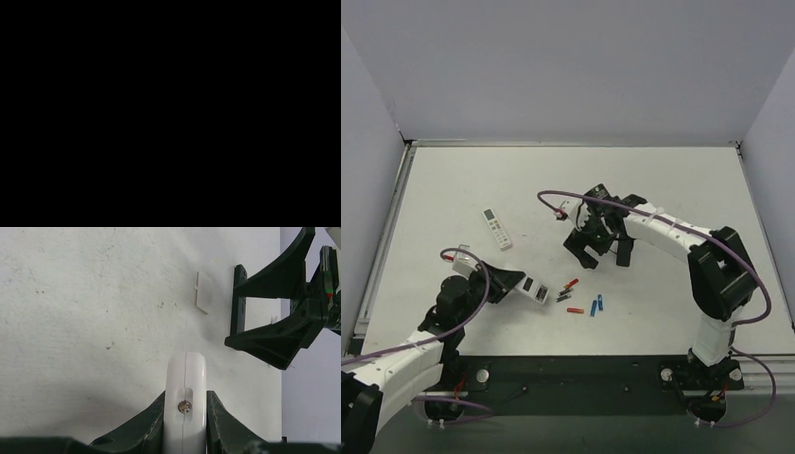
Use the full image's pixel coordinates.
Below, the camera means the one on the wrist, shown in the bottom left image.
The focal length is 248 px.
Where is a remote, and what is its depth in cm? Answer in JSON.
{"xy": [185, 377], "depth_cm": 9.9}
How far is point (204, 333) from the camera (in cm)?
33.3
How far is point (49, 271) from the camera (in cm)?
15.1
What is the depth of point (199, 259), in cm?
32.1
